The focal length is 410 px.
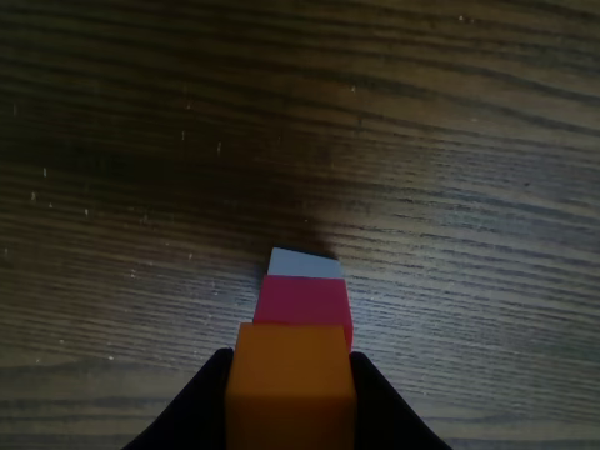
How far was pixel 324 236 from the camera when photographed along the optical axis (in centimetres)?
15.1

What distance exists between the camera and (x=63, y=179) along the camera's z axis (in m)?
0.146

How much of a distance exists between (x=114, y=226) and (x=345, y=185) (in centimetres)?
8.8

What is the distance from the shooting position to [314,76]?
135 millimetres

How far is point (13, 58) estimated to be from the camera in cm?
13.3

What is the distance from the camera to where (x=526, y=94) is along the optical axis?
13.6 cm

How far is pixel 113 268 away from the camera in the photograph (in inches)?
6.13

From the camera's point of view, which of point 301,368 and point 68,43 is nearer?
point 301,368

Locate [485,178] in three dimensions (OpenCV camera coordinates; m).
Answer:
(0.065, -0.016, 0.144)

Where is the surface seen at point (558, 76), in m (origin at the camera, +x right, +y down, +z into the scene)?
(0.084, -0.048, 0.134)

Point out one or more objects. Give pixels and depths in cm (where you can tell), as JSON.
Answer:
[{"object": "red cube", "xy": [305, 304]}, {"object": "white cube", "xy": [305, 264], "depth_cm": 14.8}, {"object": "counter", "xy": [83, 150], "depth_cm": 14.2}]

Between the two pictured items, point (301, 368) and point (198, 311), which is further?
point (198, 311)

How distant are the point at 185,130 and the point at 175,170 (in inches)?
0.58

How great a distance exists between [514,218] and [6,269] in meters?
0.196

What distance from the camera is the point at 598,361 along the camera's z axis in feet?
0.544

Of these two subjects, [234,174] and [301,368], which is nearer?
[301,368]

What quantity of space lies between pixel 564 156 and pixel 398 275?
7.0cm

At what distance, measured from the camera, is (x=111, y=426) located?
17.9 cm
